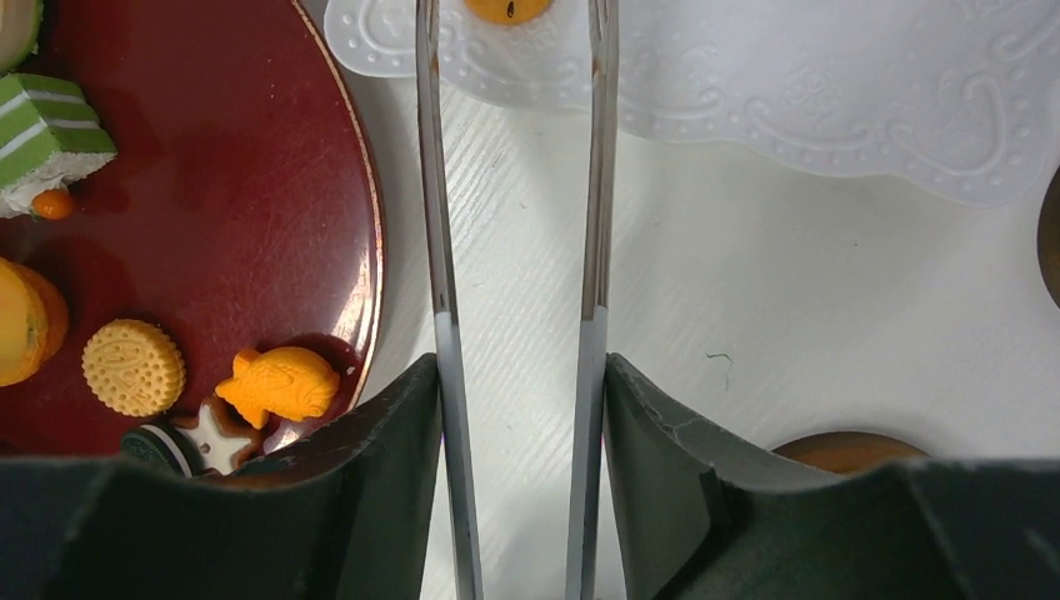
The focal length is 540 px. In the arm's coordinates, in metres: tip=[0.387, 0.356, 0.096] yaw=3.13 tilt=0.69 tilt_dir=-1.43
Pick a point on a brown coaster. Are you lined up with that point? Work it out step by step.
Brown coaster: at (844, 453)
Where the gripper would land if it went straight down: (548, 302)
Error right in the picture ≈ 0.122 m
Error up in the picture ≈ -0.059 m
Picture right, in the arm's axes = (cos(yaw), sin(yaw)) = (cos(3.13), sin(3.13)) = (-1.000, 0.012)
Picture up, in the arm's axes = (-sin(yaw), cos(yaw)) = (-0.012, -1.000)
Move = error right * picture right + error up * picture up = 0.122 * (-1.000, 0.012) + (-0.059) * (-0.012, -1.000) = (-0.121, 0.060) m
New position = tip + move = (0.387, 0.356) + (-0.121, 0.060) = (0.266, 0.416) m
Distance to move = sqrt((-0.121)^2 + 0.060^2) = 0.135 m
Lined up (within 0.02 m)? 0.135 >= 0.02, so no
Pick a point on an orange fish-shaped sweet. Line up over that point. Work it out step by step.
Orange fish-shaped sweet: at (281, 384)
Where the gripper would land if it went straight down: (548, 302)
Error right in the picture ≈ -0.114 m
Error up in the picture ≈ -0.035 m
Picture right, in the arm's axes = (cos(yaw), sin(yaw)) = (cos(3.13), sin(3.13)) = (-1.000, 0.012)
Picture up, in the arm's axes = (-sin(yaw), cos(yaw)) = (-0.012, -1.000)
Move = error right * picture right + error up * picture up = -0.114 * (-1.000, 0.012) + (-0.035) * (-0.012, -1.000) = (0.114, 0.034) m
New position = tip + move = (0.387, 0.356) + (0.114, 0.034) = (0.501, 0.390) m
Distance to move = sqrt(0.114^2 + 0.034^2) = 0.119 m
Lined up to begin with (within 0.02 m)? 0.119 >= 0.02, so no
